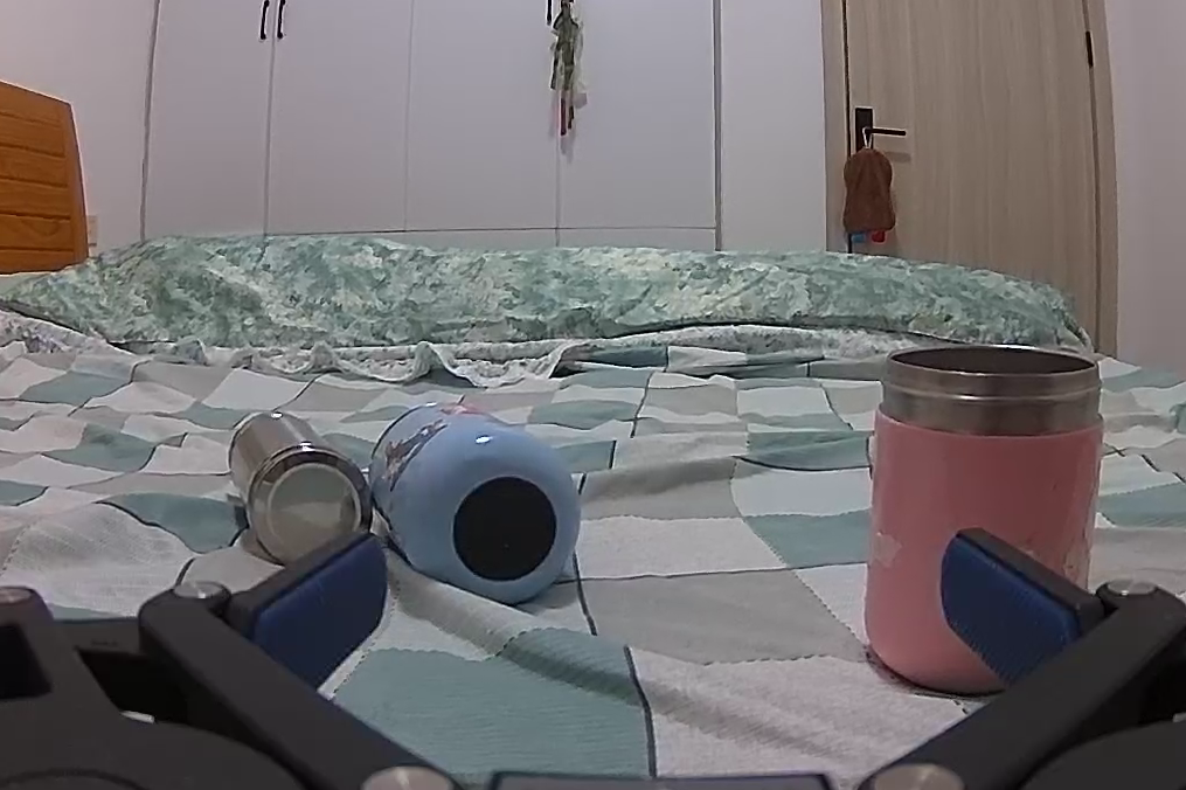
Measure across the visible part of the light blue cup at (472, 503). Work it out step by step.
Actual span: about 7.4 cm
Opposite edges: (440, 580), (507, 424)
Apparent span = sqrt((507 - 440)^2 + (580 - 424)^2) = 170 px
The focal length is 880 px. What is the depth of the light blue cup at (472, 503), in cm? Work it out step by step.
Depth = focal length * actual span / apparent span = 880 * 7.4 / 170 = 38.3 cm
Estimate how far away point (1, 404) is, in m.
0.750
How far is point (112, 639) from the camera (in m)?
0.080
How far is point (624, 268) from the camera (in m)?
1.251
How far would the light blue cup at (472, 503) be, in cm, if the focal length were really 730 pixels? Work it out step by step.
Depth = focal length * actual span / apparent span = 730 * 7.4 / 170 = 31.8 cm
